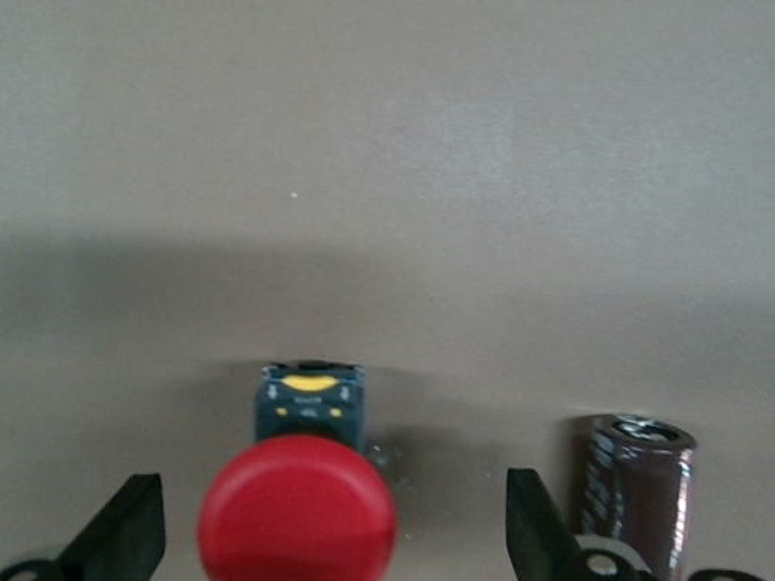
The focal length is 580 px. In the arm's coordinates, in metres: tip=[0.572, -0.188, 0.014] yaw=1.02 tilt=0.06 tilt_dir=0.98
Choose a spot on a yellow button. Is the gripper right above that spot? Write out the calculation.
Yellow button: at (311, 385)
Where the gripper would land: (337, 484)
Gap right in the image: about -0.007 m
Gap up in the image: about 0.034 m
Image right, in the arm's axes = (cos(yaw), sin(yaw)) = (cos(1.02), sin(1.02)) = (0.523, 0.852)
Image up, in the arm's axes = (-sin(yaw), cos(yaw)) = (-0.852, 0.523)
Move = gap right * image right + gap up * image up = -0.007 * (0.523, 0.852) + 0.034 * (-0.852, 0.523) = (-0.033, 0.012) m
Target = tip + move = (0.572, -0.188) + (-0.033, 0.012) = (0.539, -0.176) m
Length of the move = sqrt((-0.033)^2 + 0.012^2) = 0.035 m
Lined up (within 0.02 m)? 0.035 >= 0.02, so no
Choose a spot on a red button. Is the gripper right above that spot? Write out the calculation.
Red button: at (298, 517)
Where the gripper would land: (337, 484)
Gap right in the image: about -0.008 m
Gap up in the image: about 0.020 m (measured parallel to the ground, though from here the point appears below the landing spot)
Image right, in the arm's axes = (cos(yaw), sin(yaw)) = (cos(1.02), sin(1.02)) = (0.523, 0.852)
Image up, in the arm's axes = (-sin(yaw), cos(yaw)) = (-0.852, 0.523)
Move = gap right * image right + gap up * image up = -0.008 * (0.523, 0.852) + 0.020 * (-0.852, 0.523) = (-0.021, 0.004) m
Target = tip + move = (0.572, -0.188) + (-0.021, 0.004) = (0.551, -0.184) m
Length of the move = sqrt((-0.021)^2 + 0.004^2) = 0.021 m
Lined up (within 0.02 m)? 0.021 >= 0.02, so no
